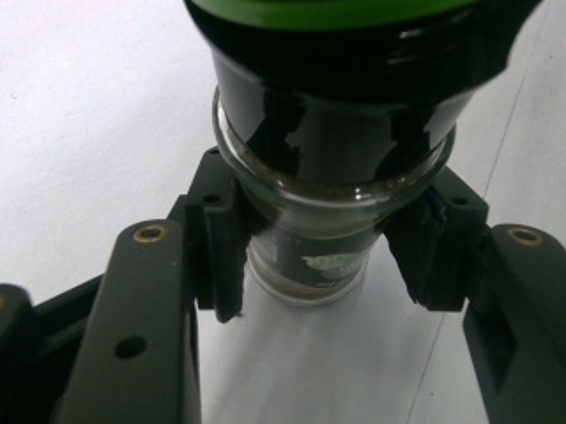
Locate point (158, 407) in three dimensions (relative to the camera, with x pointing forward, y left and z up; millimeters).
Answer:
(38, 12, -19)

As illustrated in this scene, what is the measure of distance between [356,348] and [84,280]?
0.310ft

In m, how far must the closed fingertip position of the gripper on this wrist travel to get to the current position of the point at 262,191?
0.04

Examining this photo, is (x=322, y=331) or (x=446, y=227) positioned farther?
(x=322, y=331)

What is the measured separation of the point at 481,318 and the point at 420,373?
0.214 feet

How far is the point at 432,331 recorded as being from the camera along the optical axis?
0.12 m

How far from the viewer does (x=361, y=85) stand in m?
0.04

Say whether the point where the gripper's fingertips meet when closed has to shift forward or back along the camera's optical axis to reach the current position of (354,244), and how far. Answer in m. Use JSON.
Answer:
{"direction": "back", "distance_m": 0.030}

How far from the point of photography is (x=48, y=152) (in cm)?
15.5

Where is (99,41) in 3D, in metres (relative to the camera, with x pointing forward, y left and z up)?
(0.182, 0.086, 0.080)

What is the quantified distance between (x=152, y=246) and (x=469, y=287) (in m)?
0.06

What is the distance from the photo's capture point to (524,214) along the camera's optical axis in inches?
5.62

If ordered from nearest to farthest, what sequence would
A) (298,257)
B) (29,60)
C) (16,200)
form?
(298,257) → (16,200) → (29,60)

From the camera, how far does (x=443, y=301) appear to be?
7.4 cm

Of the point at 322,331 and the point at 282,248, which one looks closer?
the point at 282,248

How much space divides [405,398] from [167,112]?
0.14m

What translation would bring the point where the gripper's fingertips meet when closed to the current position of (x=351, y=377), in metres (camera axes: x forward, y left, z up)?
(0.011, -0.014, -0.056)

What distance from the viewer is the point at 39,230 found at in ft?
0.46

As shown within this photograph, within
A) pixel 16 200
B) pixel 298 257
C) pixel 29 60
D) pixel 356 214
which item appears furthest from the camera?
pixel 29 60

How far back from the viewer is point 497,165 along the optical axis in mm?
152

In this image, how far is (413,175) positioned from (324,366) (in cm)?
8.1

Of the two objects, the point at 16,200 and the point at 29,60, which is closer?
the point at 16,200

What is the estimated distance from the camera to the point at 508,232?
6.4 centimetres

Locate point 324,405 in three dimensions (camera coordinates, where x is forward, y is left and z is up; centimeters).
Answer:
(11.5, -1.3, -5.8)

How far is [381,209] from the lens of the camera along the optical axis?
0.205 feet

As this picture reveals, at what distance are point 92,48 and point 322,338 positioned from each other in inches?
6.47

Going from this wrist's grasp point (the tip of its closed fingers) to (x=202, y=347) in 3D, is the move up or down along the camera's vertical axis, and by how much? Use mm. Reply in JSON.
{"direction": "down", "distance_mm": 48}
